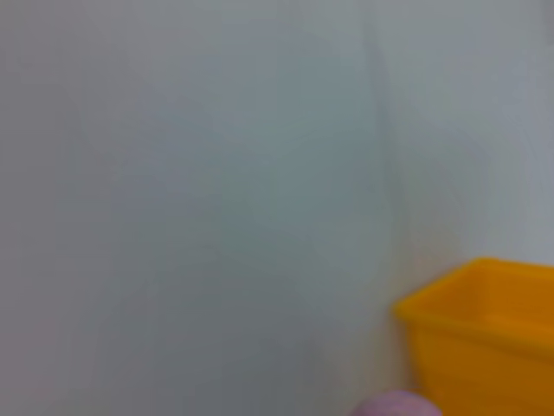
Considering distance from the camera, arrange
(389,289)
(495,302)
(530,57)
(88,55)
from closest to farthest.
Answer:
(88,55)
(389,289)
(495,302)
(530,57)

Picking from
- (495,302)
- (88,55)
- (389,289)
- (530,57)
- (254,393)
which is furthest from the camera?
(530,57)

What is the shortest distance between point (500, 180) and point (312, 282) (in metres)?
0.284

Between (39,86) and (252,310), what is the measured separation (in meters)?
0.182

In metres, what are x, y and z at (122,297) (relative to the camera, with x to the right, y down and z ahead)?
(-0.079, 0.047, 0.284)

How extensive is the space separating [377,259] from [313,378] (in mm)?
107

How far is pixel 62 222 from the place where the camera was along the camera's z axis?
0.261m

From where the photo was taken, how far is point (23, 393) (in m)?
0.253

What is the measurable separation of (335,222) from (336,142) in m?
0.059

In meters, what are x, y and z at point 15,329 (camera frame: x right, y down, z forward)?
(-0.120, 0.056, 0.249)

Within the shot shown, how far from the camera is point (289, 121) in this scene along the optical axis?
355 mm

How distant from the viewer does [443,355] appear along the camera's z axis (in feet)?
1.428

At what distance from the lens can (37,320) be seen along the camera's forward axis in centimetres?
25.6

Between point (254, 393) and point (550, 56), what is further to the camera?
point (550, 56)

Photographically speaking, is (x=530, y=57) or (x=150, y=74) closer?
(x=150, y=74)

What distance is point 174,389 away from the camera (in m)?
0.308

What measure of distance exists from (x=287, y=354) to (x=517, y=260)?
1.131ft

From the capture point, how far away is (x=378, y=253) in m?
0.426

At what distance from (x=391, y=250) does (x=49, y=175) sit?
0.917 ft

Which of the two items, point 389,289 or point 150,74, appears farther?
point 389,289

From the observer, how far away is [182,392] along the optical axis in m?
0.311

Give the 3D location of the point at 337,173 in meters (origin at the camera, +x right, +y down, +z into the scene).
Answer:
(0.049, -0.027, 0.389)

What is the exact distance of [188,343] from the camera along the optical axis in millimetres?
312
